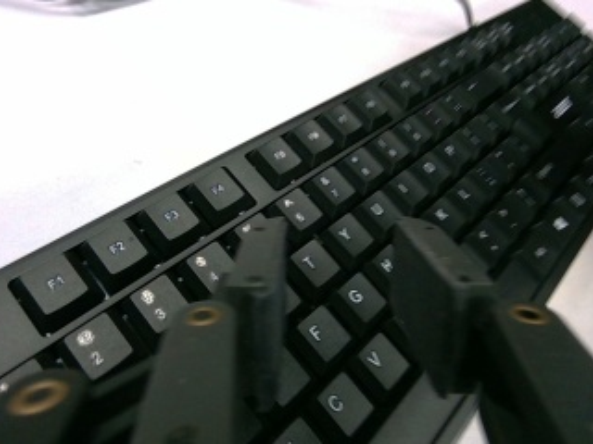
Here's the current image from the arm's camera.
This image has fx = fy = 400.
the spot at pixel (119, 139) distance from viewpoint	16.8 centimeters
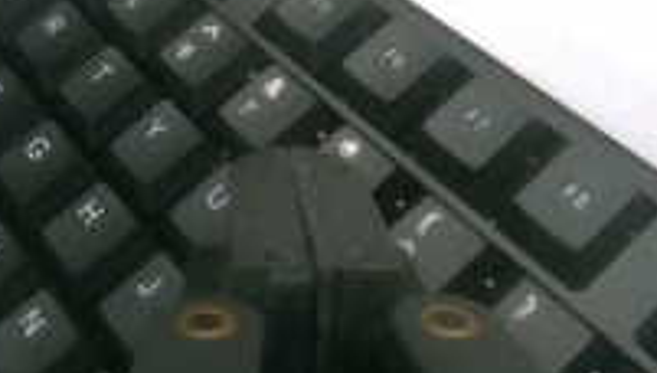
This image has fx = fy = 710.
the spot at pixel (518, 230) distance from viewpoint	11.7 centimeters
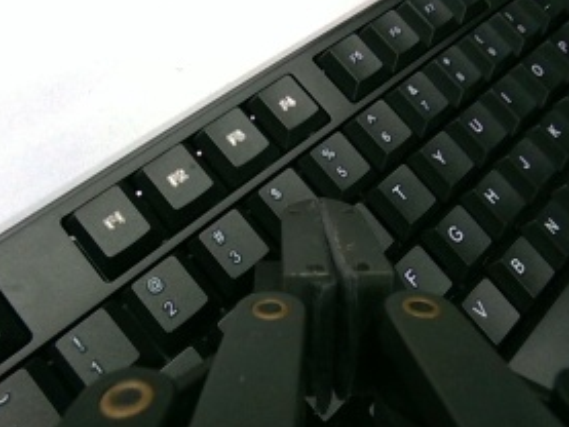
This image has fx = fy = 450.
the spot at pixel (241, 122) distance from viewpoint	12.0 centimeters
